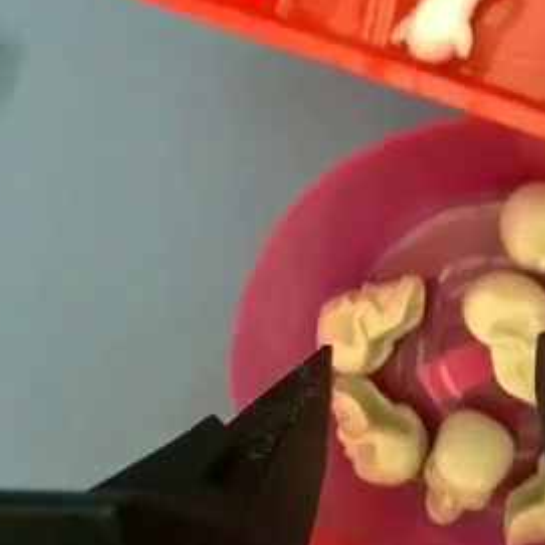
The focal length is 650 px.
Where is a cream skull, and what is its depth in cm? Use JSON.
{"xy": [469, 459], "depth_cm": 16.8}
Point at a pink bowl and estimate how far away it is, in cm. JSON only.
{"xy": [395, 216], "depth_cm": 18.5}
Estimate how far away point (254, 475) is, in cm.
6.1
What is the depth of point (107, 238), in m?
0.230
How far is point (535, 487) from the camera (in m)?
0.169
